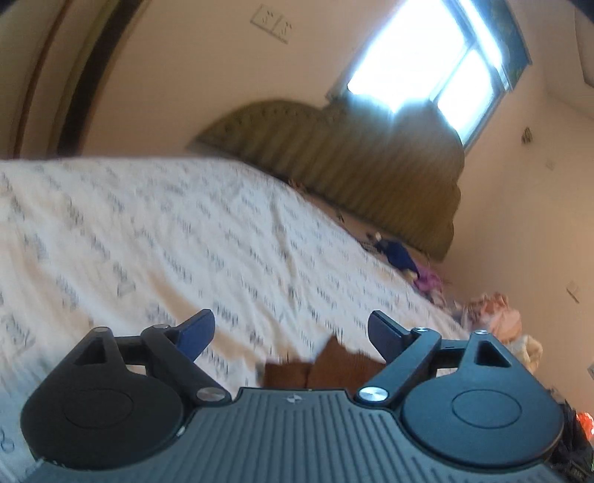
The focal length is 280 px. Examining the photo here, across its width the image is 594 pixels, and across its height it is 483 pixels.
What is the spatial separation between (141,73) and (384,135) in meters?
1.08

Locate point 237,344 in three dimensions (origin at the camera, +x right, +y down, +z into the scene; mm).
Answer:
(-57, 100, 278)

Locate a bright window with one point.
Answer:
(426,55)

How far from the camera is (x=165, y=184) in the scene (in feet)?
1.39

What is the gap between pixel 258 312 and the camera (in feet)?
1.11

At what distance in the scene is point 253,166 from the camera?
1077mm

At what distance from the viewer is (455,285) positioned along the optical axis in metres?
2.07

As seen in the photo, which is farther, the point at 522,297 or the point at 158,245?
the point at 522,297

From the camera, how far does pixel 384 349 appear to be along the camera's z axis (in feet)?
0.39

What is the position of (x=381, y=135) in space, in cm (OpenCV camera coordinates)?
(42.8, -54.7, 119.9)

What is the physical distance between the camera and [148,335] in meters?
0.09

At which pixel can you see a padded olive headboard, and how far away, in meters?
(371, 167), 1.299 meters

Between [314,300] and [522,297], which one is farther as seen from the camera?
[522,297]

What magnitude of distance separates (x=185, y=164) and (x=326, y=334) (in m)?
0.46

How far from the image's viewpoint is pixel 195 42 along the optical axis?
0.71m

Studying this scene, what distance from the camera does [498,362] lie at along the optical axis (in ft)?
0.23

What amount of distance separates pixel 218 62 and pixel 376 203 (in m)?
1.07

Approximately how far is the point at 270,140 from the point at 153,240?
847mm

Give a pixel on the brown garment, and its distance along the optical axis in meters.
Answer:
(327,365), 0.333 meters

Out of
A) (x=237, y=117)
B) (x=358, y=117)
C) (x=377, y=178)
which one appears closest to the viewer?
(x=237, y=117)

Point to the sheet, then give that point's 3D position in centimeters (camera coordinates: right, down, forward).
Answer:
[148, 242], at (-17.3, -1.0, 30.3)
